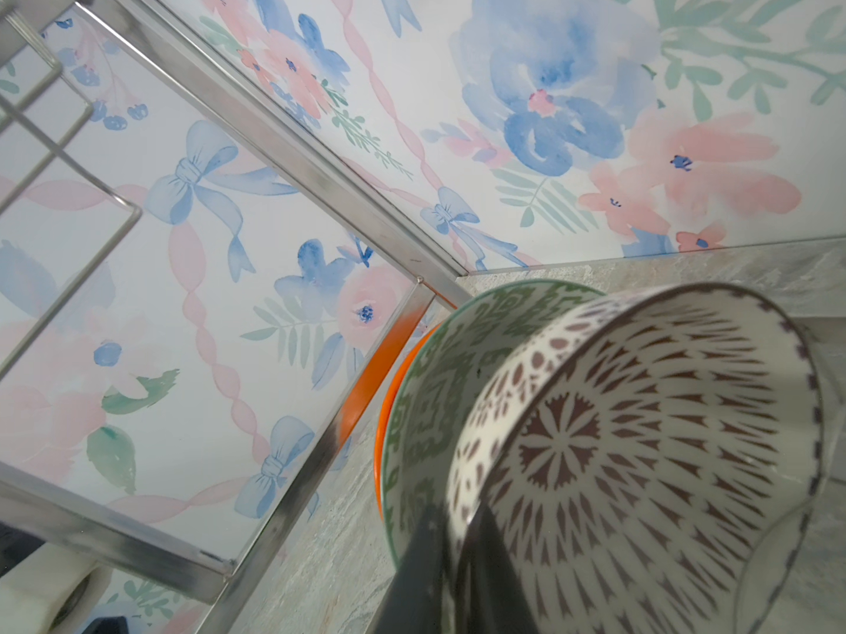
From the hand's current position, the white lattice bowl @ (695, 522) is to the right.
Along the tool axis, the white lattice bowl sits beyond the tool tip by 21 mm.
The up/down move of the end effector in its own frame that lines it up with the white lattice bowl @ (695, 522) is 30 mm down.
